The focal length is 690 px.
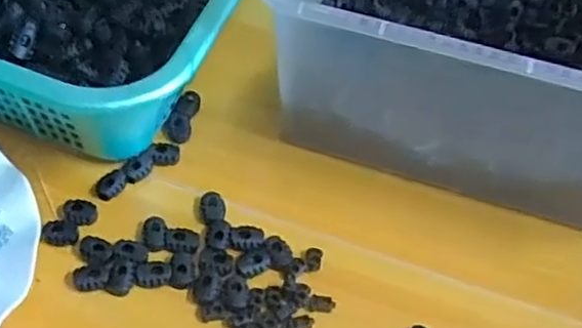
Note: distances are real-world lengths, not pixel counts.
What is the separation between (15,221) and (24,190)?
2.3 centimetres

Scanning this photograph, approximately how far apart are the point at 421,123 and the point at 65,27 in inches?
9.50

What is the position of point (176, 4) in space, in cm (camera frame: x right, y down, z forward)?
(-7.9, -11.0, 48.0)

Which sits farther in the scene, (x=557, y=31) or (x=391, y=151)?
(x=557, y=31)

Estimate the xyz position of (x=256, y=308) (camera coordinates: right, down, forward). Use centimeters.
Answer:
(-2.1, 8.8, 41.8)

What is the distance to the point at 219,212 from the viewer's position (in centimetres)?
45.1

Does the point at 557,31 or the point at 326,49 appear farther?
the point at 557,31

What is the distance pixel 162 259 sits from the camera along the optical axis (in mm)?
426

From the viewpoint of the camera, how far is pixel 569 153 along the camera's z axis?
44.8cm

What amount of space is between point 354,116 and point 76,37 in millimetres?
189

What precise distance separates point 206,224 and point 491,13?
0.966 ft

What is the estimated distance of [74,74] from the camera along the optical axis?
44.2 centimetres

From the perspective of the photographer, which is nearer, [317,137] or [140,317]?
[140,317]

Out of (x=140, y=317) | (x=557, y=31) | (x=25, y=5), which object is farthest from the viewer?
(x=557, y=31)

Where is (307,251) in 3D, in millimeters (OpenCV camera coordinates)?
(10, 56, 445)

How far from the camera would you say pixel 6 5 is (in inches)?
17.93

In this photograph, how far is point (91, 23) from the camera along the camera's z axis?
1.495 ft

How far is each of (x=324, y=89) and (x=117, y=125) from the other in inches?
5.34

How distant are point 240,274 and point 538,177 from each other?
0.653 feet

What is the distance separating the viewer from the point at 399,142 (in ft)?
1.53

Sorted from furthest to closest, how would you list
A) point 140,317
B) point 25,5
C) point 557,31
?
point 557,31, point 25,5, point 140,317

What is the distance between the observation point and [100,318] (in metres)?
0.40

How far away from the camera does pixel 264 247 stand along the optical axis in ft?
1.44
